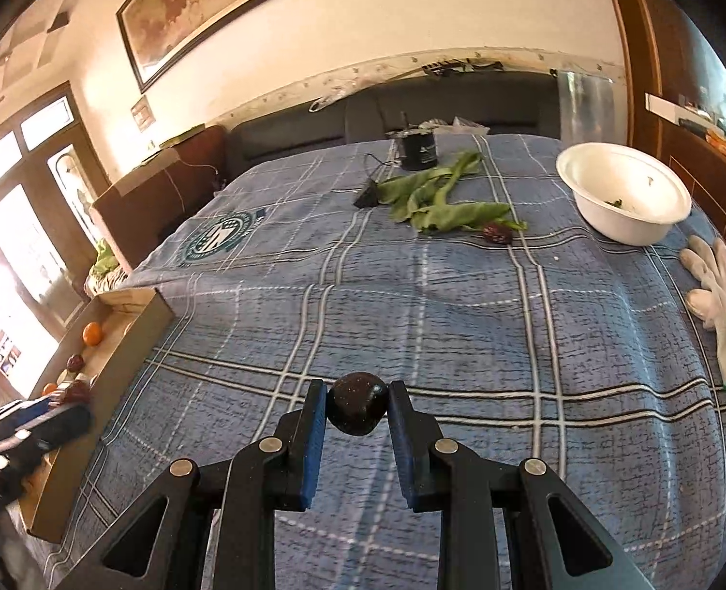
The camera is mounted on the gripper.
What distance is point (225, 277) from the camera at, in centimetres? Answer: ~26.1 cm
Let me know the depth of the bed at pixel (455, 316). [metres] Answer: ~0.184 m
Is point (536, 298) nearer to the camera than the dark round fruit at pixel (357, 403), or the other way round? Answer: The dark round fruit at pixel (357, 403)
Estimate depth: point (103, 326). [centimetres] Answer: ~30.3 cm
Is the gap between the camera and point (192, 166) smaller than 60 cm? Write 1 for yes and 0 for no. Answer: 0
